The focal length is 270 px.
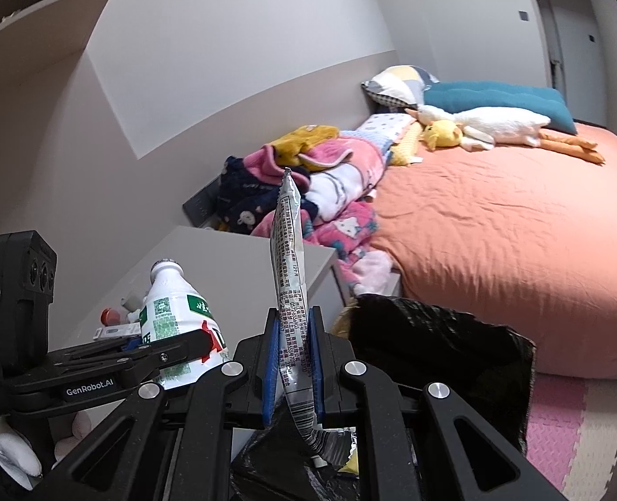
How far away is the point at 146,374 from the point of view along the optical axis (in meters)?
0.114

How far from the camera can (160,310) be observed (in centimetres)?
17.2

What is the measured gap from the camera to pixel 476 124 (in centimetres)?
107.4

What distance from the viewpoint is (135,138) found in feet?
1.771

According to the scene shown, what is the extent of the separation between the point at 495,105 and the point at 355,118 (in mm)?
867

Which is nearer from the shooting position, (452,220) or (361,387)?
(361,387)

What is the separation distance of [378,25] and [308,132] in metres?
1.805

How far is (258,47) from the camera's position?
795 millimetres

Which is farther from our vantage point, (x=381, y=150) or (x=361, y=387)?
(x=381, y=150)

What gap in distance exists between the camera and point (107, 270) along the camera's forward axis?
53.5 centimetres

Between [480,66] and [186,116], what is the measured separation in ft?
8.408

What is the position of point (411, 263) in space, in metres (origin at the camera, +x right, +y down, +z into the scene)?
(0.294, 0.038, 0.731)

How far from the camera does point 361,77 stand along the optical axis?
1.468 meters

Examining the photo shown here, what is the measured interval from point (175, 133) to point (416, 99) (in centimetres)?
145.3

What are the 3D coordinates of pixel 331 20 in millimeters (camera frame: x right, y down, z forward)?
(149, -1320, 1134)

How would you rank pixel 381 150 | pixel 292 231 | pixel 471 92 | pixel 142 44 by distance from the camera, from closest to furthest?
pixel 292 231, pixel 142 44, pixel 381 150, pixel 471 92

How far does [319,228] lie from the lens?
73.3 cm

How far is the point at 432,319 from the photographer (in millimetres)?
377

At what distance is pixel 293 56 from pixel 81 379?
125.6 centimetres

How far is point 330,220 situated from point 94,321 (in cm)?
68.6

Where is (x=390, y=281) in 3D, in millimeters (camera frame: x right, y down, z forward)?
(228, 87, 729)

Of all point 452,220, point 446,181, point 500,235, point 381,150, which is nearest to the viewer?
point 500,235

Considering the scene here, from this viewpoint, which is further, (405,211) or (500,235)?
(405,211)
